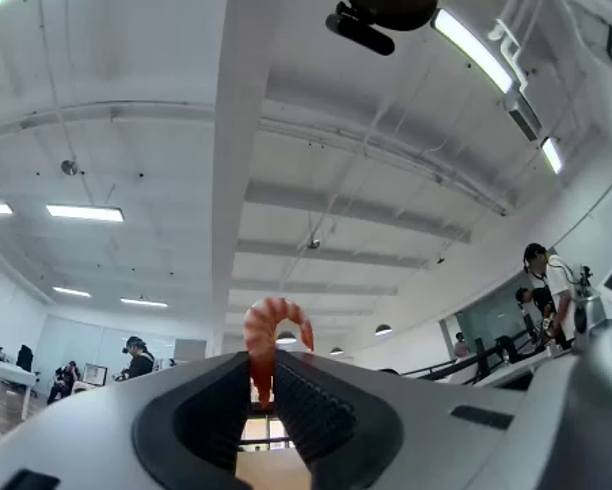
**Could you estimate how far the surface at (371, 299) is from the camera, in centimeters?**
The depth is 731.9 centimeters.

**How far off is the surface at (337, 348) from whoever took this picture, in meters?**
Its depth is about 7.557 meters.

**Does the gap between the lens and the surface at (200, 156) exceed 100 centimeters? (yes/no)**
yes

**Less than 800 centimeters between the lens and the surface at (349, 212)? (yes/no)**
yes

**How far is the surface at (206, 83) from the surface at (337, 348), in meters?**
About 8.484 meters apart.

